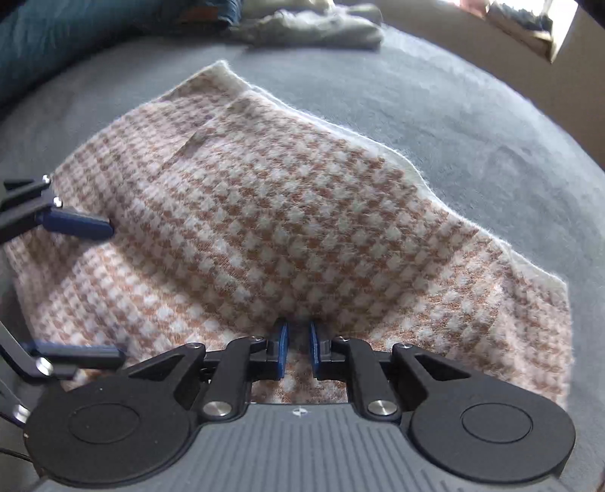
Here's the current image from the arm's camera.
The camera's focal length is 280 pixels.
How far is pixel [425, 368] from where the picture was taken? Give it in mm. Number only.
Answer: 78
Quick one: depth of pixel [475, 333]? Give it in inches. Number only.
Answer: 5
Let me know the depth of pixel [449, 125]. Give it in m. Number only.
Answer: 0.31
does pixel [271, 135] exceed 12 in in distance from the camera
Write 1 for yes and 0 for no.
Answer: 0
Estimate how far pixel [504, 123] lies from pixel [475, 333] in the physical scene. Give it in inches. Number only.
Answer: 18
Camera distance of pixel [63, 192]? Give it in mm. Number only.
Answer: 170
